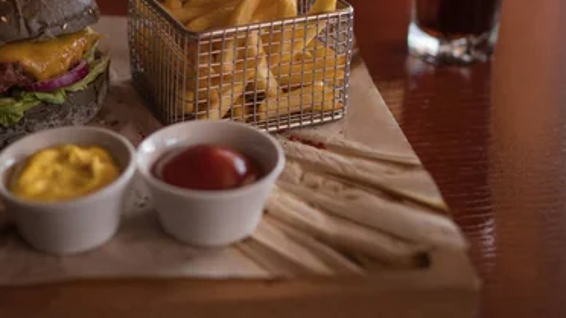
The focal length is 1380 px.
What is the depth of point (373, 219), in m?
0.65
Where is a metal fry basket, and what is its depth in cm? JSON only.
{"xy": [239, 63], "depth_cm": 71.1}
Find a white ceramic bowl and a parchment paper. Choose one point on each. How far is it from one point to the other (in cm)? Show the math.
White ceramic bowl: at (206, 204), depth ~ 62.0 cm
Parchment paper: at (140, 218), depth ~ 65.5 cm
Difference in the image plane ~ 3.1 cm
Depth difference = 65.5 - 62.0 = 3.5 cm
Total distance = sqrt(difference in the image plane**2 + depth difference**2) = sqrt(3.1**2 + 3.5**2) = 4.7 cm
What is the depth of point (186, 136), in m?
0.67
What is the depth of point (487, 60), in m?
0.83
